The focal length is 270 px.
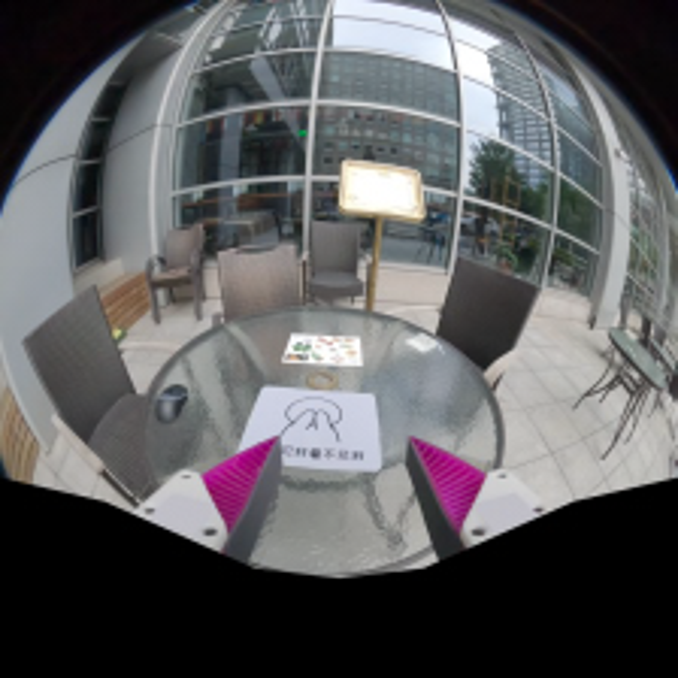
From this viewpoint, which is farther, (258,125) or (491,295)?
(258,125)

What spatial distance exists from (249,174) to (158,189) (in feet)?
3.761

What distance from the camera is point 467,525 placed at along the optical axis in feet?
0.205

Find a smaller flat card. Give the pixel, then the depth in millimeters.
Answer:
(325,349), 765 millimeters

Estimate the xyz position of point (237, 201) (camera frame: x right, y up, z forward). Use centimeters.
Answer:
(-124.3, 166.8, 274.8)

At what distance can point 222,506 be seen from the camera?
2.98 inches

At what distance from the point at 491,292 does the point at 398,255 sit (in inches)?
82.50

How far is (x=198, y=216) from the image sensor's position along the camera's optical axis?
2.807m

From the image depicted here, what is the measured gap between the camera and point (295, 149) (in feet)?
7.894

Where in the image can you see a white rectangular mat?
(328, 434)

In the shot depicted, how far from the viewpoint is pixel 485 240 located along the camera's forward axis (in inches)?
116.74

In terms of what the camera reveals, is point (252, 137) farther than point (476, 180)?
No

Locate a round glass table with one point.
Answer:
(228,379)

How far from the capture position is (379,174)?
1158 mm

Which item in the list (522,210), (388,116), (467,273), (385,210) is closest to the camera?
(385,210)

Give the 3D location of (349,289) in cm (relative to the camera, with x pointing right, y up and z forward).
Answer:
(8.8, 43.2, 230.8)

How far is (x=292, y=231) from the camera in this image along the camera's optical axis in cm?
294.7

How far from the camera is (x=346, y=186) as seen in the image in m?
1.146

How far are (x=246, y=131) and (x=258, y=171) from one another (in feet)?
1.939

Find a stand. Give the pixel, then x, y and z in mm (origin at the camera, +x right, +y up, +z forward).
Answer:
(379, 195), at (197, 700, 1155)

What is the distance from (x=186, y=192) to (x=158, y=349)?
8.890 feet
